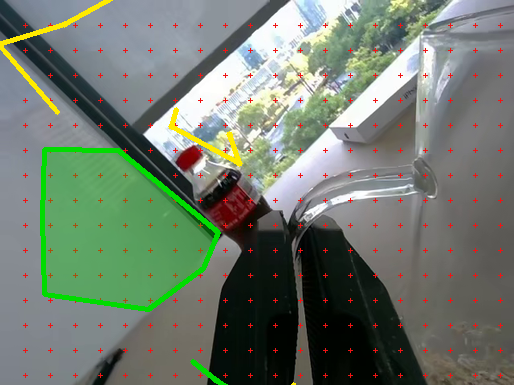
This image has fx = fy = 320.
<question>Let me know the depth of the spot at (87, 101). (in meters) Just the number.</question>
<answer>0.711</answer>
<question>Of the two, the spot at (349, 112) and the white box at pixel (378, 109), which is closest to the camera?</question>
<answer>white box at pixel (378, 109)</answer>
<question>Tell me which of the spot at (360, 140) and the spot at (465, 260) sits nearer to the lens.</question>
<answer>spot at (465, 260)</answer>
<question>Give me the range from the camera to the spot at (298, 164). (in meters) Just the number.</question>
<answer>0.555</answer>
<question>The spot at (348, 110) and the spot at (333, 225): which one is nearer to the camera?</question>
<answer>spot at (333, 225)</answer>
